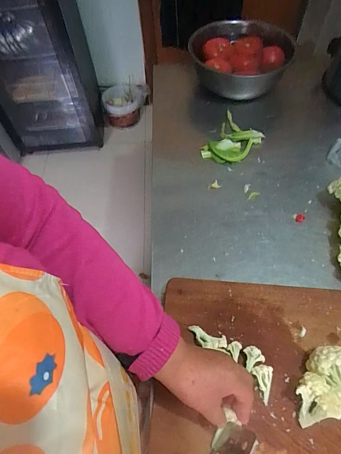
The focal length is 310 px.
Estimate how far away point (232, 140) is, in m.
0.719
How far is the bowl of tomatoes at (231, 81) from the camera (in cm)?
84.2
